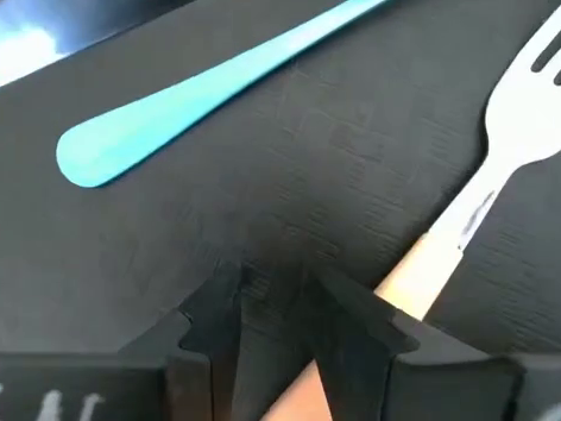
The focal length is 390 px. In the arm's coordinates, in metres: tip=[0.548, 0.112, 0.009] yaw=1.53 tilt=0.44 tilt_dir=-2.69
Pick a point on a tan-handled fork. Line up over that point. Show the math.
Tan-handled fork: pixel (539, 115)
Going straight down, the gripper lands at: (271, 272)
Error right in the image ≈ 0.071 m
Error up in the image ≈ 0.044 m
Image right, in the arm's axes = (cos(yaw), sin(yaw)) = (cos(1.53), sin(1.53)) = (0.041, 0.999)
Image up, in the arm's axes = (-sin(yaw), cos(yaw)) = (-0.999, 0.041)
Move = error right × image right + error up × image up = 0.071 × (0.041, 0.999) + 0.044 × (-0.999, 0.041) = (-0.041, 0.073) m
Goal = tip + move = (0.548, 0.112) + (-0.041, 0.073) = (0.507, 0.185) m
Distance to move = √((-0.041)² + 0.073²) = 0.084 m
Already lined up (within 0.02 m)? 0.084 ≥ 0.02, so no
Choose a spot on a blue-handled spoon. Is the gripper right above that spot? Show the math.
Blue-handled spoon: pixel (106, 145)
Going straight down, the gripper lands at: (271, 272)
Error right in the image ≈ -0.051 m
Error up in the image ≈ 0.038 m
Image right, in the arm's axes = (cos(yaw), sin(yaw)) = (cos(1.53), sin(1.53)) = (0.041, 0.999)
Image up, in the arm's axes = (-sin(yaw), cos(yaw)) = (-0.999, 0.041)
Move = error right × image right + error up × image up = -0.051 × (0.041, 0.999) + 0.038 × (-0.999, 0.041) = (-0.040, -0.049) m
Goal = tip + move = (0.548, 0.112) + (-0.040, -0.049) = (0.508, 0.063) m
Distance to move = √((-0.040)² + (-0.049)²) = 0.063 m
Lined up (within 0.02 m)? 0.063 ≥ 0.02, so no
